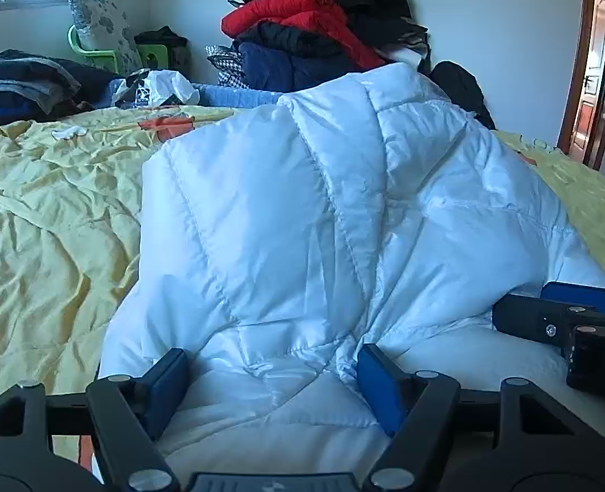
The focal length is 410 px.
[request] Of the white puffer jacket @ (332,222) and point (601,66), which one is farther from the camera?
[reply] point (601,66)
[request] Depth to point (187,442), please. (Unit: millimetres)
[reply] 106
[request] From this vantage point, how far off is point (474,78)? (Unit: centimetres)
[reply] 189
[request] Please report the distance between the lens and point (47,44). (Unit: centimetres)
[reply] 177
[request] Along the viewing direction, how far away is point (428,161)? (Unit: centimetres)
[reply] 18
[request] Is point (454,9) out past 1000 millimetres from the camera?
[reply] Yes.
